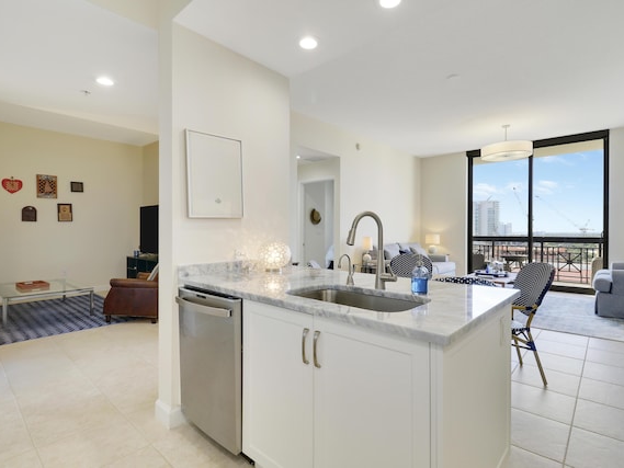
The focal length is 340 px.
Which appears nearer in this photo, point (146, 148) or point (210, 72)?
point (210, 72)

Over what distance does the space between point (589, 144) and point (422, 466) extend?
7.49 metres

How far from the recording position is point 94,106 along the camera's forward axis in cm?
443

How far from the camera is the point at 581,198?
6.32 metres

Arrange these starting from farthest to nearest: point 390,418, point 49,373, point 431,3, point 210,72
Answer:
point 49,373, point 210,72, point 431,3, point 390,418

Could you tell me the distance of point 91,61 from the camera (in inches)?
121

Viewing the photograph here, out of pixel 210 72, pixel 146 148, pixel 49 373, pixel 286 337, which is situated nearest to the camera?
pixel 286 337

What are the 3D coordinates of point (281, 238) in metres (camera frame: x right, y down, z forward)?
(-0.25, 0.04, 2.87)

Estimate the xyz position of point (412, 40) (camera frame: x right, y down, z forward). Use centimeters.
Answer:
(90, -172, 304)

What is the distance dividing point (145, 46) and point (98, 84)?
124cm

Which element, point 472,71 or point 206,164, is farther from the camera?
point 472,71

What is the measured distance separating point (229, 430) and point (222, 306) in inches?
25.0

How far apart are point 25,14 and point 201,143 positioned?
148 centimetres

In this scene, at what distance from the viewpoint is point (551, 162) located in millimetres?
6697

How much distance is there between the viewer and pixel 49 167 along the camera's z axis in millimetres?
5784

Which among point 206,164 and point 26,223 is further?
point 26,223

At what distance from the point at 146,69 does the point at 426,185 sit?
252 inches

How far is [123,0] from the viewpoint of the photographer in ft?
7.67

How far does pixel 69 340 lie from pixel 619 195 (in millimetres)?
8186

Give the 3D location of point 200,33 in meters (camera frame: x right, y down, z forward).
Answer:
(-0.74, -1.34, 2.31)

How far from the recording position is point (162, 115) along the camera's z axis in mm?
2271

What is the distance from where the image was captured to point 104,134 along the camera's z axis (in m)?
5.91

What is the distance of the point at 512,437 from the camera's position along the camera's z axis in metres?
2.00
